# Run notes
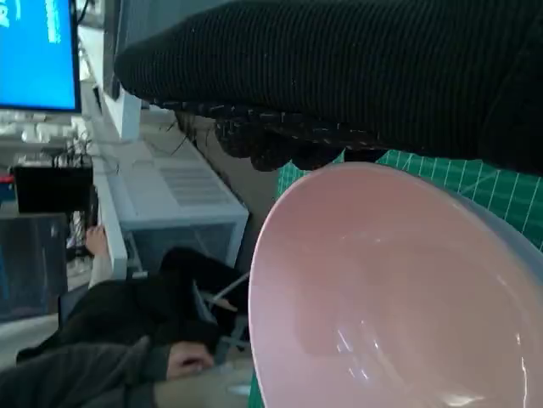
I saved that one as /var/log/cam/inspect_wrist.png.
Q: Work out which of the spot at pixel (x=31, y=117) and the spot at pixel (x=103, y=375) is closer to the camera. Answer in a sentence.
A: From the camera's viewpoint, the closer of the spot at pixel (x=31, y=117) and the spot at pixel (x=103, y=375) is the spot at pixel (x=103, y=375).
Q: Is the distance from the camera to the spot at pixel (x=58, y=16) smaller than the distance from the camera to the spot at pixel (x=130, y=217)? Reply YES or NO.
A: YES.
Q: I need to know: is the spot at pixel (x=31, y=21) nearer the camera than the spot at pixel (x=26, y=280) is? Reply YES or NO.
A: YES.
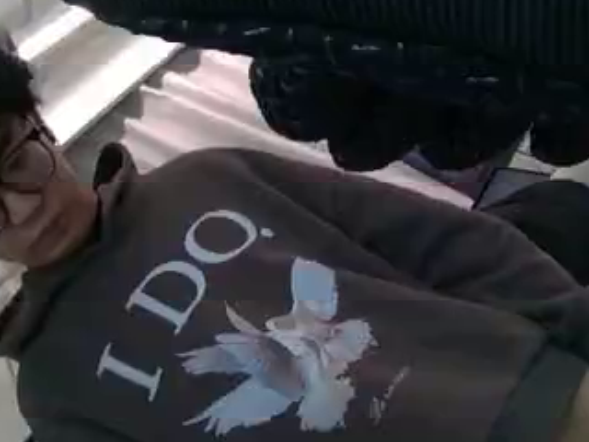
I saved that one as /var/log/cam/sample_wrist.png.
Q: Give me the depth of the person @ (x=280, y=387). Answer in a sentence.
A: The estimated depth of the person @ (x=280, y=387) from the camera is 0.642 m.
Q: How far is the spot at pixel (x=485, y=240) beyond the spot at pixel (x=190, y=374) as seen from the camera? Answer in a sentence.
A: Relative to the camera, the spot at pixel (x=485, y=240) is deeper than the spot at pixel (x=190, y=374) by 0.103 m.
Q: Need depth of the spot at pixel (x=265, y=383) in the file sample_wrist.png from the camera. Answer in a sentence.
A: The distance between the lens and the spot at pixel (x=265, y=383) in the file sample_wrist.png is 0.645 m.
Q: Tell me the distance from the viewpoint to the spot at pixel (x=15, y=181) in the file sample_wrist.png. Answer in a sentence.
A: The depth of the spot at pixel (x=15, y=181) in the file sample_wrist.png is 0.677 m.
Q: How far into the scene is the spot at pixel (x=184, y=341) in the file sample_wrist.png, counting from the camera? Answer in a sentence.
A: The distance from the camera to the spot at pixel (x=184, y=341) in the file sample_wrist.png is 0.672 m.
